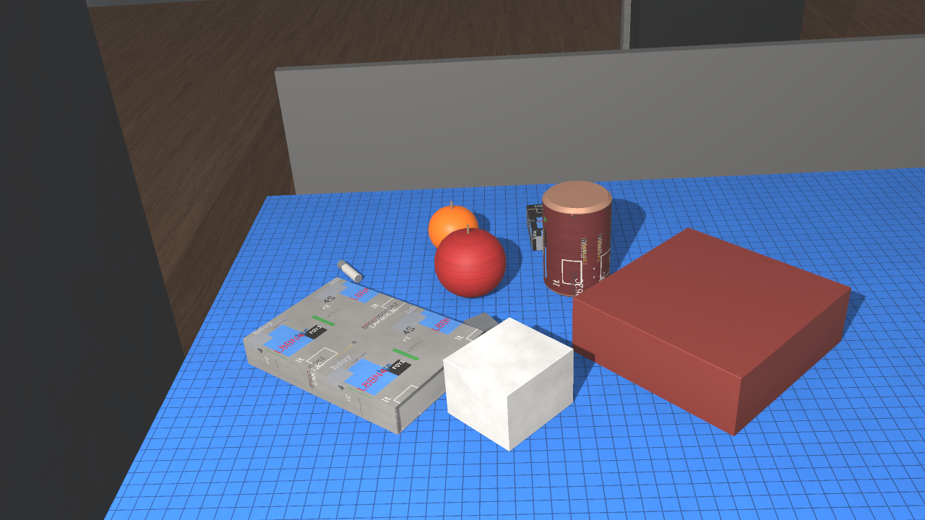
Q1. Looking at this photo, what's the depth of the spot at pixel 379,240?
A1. 108.7cm or so.

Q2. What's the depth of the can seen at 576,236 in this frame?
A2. Estimated at 90.4cm.

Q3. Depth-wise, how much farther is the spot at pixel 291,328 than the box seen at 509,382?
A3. Around 14.6cm, I think.

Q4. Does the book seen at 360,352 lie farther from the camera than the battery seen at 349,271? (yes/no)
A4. No.

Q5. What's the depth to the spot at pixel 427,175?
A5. 140.9cm.

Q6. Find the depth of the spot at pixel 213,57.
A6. About 419.2cm.

